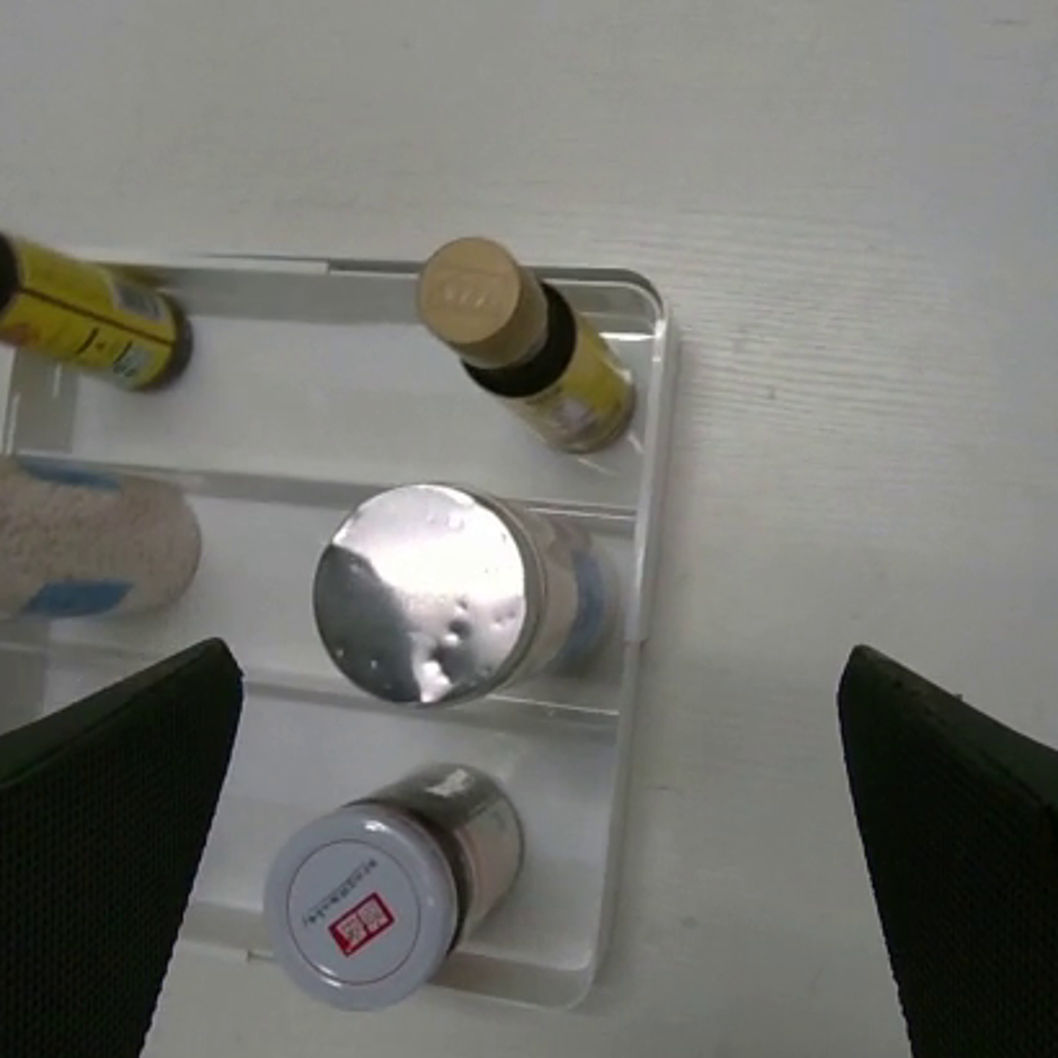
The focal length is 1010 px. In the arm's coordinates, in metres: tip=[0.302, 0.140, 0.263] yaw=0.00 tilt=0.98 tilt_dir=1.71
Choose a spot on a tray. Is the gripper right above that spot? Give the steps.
Tray: at (630, 692)
Spot straight below the gripper: (700, 646)
Error right in the image ≈ -0.025 m
Error up in the image ≈ -0.018 m
Image right, in the arm's axes = (cos(yaw), sin(yaw)) = (cos(0.00), sin(0.00)) = (1.000, 0.000)
Image up, in the arm's axes = (-sin(yaw), cos(yaw)) = (0.000, 1.000)
Move = error right · image right + error up · image up = -0.025 · (1.000, 0.000) + (-0.018) · (0.000, 1.000) = (-0.025, -0.018) m
New position = tip + move = (0.302, 0.140) + (-0.025, -0.018) = (0.277, 0.122) m
Distance to move = √((-0.025)² + (-0.018)²) = 0.031 m
Lined up (within 0.02 m)? 0.031 ≥ 0.02, so no
